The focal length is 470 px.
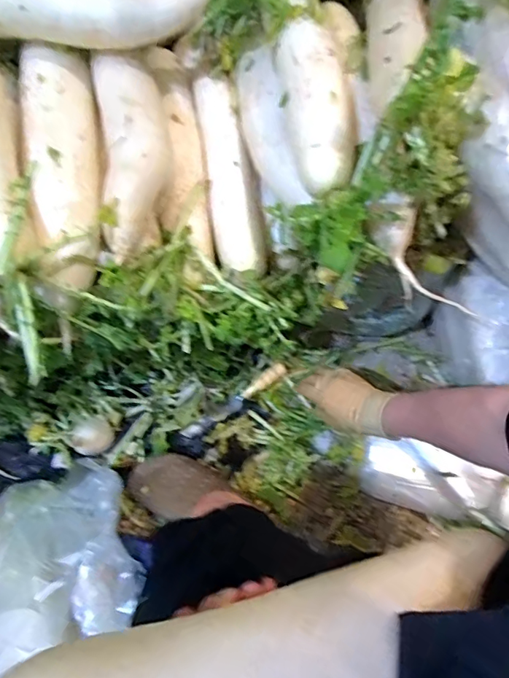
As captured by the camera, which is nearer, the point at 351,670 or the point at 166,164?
the point at 351,670

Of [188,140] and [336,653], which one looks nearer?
[336,653]

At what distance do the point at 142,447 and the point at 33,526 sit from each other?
264 mm

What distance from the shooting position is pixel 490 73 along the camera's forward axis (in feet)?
1.390

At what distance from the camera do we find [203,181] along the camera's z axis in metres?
0.564

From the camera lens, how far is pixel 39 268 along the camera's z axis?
0.450 metres

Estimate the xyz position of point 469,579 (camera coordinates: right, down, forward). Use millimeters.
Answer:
(142, 159, 311)

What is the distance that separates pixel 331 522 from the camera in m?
0.748

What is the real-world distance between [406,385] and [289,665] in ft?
2.097

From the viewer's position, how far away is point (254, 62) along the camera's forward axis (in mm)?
542

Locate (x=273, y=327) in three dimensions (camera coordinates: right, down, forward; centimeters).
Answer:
(2.2, -1.3, 55.8)

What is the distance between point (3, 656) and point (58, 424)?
1.271 feet

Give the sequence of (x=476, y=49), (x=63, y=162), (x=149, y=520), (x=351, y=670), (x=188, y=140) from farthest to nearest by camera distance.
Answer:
1. (x=149, y=520)
2. (x=188, y=140)
3. (x=63, y=162)
4. (x=476, y=49)
5. (x=351, y=670)

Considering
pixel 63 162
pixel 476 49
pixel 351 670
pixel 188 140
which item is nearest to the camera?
pixel 351 670

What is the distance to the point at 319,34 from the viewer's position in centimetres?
46.4

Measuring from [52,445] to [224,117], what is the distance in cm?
58.2

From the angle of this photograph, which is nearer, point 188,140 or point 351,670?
point 351,670

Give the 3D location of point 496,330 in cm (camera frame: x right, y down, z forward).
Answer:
(32.1, -1.1, 62.4)

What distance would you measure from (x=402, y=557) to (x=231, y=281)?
337mm

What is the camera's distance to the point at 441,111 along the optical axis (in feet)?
1.369

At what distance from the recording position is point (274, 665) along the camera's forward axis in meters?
0.228

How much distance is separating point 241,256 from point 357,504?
45.9cm

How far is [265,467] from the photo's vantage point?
77.1cm
